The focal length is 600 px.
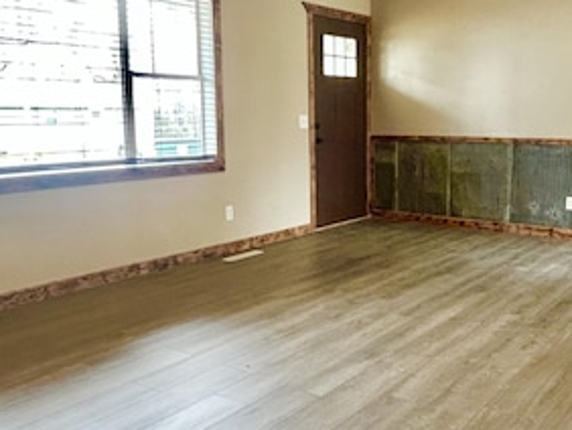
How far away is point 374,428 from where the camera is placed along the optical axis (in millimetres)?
2274

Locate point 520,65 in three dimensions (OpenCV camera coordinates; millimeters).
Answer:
(2333, -1477, 5702)

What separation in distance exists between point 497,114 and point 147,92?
11.3 feet

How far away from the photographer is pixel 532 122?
5692mm

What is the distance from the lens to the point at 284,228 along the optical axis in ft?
19.2

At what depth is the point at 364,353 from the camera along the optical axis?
9.78ft

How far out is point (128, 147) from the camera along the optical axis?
4.62 m

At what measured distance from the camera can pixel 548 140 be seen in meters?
5.60

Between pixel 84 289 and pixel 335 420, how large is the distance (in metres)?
2.55

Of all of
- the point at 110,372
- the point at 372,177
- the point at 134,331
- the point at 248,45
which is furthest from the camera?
the point at 372,177

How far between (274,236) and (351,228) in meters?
1.01

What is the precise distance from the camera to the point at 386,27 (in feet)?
21.6

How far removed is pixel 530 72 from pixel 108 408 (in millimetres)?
4902

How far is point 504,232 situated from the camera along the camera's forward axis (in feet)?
19.4

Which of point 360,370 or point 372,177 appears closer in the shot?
point 360,370

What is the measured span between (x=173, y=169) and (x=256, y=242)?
3.72 feet

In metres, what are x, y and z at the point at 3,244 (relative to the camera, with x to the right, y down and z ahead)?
(-1.72, 0.18, 3.95)

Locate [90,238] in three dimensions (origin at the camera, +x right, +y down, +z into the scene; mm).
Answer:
(-1336, 160, 4382)

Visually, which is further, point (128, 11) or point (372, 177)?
point (372, 177)

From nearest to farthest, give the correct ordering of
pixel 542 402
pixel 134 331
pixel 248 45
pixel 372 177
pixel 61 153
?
pixel 542 402 → pixel 134 331 → pixel 61 153 → pixel 248 45 → pixel 372 177

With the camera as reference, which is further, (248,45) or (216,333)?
(248,45)

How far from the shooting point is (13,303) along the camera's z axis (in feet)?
13.1

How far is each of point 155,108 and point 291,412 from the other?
3.01m
